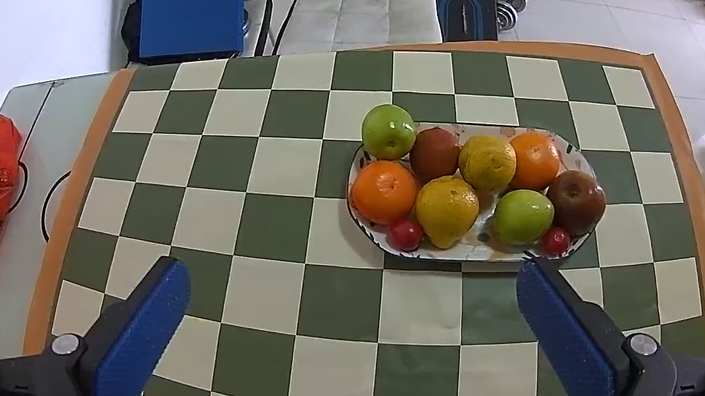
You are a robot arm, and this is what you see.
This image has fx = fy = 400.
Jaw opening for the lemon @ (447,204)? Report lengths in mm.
58 mm wide.

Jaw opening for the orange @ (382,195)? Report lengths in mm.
61 mm wide.

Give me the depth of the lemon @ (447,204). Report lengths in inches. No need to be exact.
I'd estimate 14 in.

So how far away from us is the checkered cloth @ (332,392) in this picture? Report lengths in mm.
Estimated at 325 mm.

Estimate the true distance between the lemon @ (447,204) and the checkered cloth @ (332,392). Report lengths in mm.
211 mm or so.

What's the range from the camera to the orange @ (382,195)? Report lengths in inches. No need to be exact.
Roughly 15 in.

